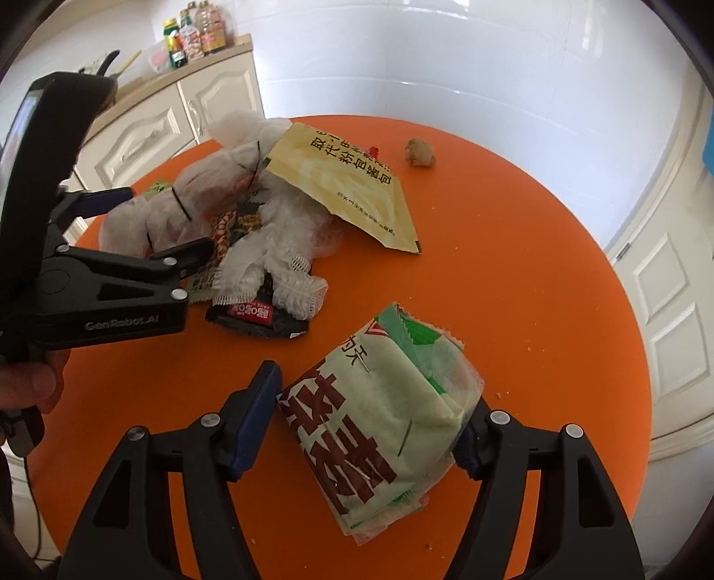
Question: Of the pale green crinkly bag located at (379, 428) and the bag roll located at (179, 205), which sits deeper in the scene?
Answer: The bag roll

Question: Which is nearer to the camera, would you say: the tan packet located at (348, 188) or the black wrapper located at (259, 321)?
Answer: The black wrapper

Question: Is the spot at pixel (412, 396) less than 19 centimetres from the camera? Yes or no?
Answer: Yes

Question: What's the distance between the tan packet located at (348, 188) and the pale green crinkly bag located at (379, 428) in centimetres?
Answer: 13.2 centimetres

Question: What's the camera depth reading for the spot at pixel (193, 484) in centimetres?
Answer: 4.8 centimetres

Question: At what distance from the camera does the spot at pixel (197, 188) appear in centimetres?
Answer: 15.7 centimetres

